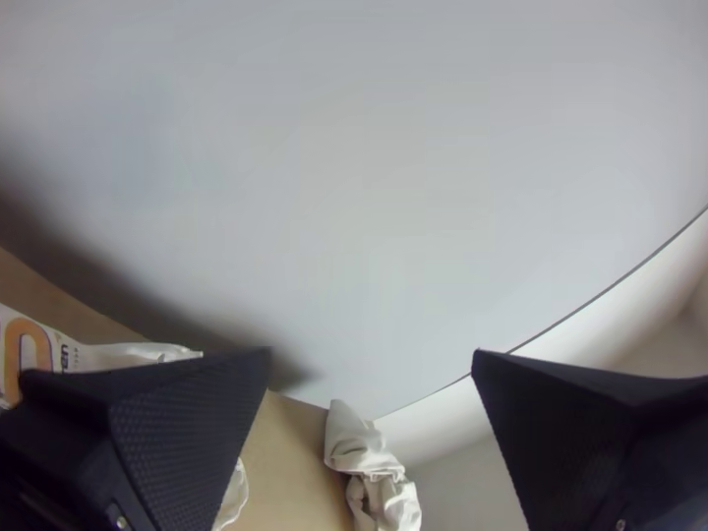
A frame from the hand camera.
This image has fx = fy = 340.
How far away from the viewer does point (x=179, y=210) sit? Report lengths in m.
0.380 meters
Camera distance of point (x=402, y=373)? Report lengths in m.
0.776 meters
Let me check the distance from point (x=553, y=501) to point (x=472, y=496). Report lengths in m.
1.869 meters
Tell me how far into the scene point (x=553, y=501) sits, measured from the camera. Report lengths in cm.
5.5 centimeters
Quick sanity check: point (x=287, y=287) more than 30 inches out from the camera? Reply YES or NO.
NO
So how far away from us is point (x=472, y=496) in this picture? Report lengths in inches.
55.4 inches
